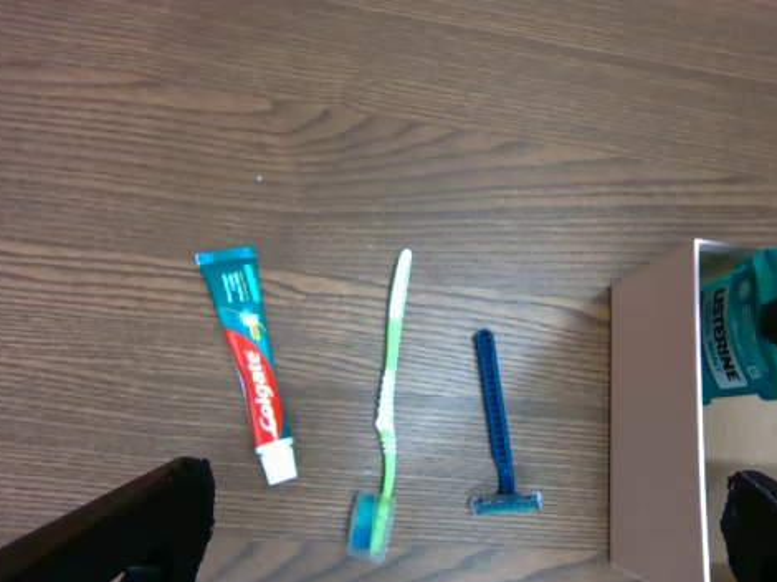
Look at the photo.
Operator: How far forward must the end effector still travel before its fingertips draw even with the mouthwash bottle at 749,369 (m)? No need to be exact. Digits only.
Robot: 0.16
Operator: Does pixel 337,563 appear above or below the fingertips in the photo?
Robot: Below
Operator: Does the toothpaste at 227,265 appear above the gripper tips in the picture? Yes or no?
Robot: Yes
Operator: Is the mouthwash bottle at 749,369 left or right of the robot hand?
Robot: right
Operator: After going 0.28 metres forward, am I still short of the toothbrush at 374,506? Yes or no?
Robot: No
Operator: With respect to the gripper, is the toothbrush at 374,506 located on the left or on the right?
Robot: left
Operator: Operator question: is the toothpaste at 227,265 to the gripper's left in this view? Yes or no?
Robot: Yes
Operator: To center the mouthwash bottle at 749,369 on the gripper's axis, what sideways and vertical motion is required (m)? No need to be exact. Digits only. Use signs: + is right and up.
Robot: 0.14, -0.08
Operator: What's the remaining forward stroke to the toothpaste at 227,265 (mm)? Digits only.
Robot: 231
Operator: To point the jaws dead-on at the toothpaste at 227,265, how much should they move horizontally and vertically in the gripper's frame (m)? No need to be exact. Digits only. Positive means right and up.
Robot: -0.15, -0.05
